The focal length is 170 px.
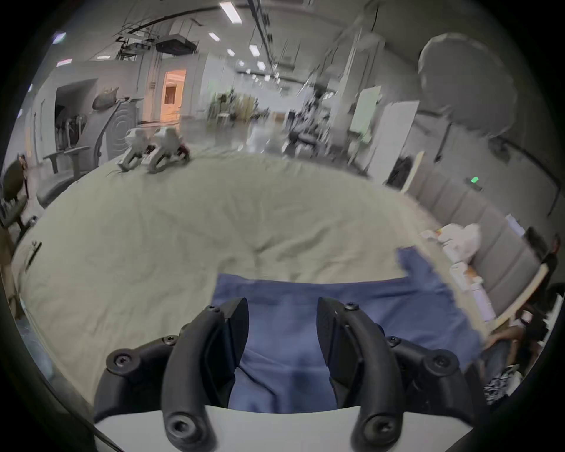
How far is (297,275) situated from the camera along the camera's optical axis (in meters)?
0.293

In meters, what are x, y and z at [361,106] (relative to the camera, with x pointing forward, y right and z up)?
(3.240, 1.996, 3.058)

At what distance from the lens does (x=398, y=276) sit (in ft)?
1.148

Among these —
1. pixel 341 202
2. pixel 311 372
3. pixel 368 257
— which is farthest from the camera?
pixel 341 202

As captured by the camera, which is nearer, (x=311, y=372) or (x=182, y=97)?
(x=311, y=372)

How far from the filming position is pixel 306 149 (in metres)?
3.164

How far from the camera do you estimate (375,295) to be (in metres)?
0.289

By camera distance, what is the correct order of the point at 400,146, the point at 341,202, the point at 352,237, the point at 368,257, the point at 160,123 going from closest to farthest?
the point at 368,257
the point at 352,237
the point at 341,202
the point at 400,146
the point at 160,123

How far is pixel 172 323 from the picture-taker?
170mm

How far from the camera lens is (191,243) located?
28.9cm

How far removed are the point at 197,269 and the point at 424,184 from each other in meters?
1.344

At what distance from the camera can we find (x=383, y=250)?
422mm

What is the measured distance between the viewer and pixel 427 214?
0.835 m

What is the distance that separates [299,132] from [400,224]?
369.6 centimetres

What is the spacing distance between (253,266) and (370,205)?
597mm

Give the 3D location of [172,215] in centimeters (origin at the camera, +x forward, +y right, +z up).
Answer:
(33.2, -25.7, 2.5)

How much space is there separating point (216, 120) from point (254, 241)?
228.12 inches

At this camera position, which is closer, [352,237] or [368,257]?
[368,257]

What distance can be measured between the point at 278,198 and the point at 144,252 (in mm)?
382

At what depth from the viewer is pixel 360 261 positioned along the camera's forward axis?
365 millimetres

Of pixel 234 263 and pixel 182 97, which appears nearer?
pixel 234 263

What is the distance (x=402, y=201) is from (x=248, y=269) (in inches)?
40.63

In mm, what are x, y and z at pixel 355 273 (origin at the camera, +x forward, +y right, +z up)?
(328, 156, -102)
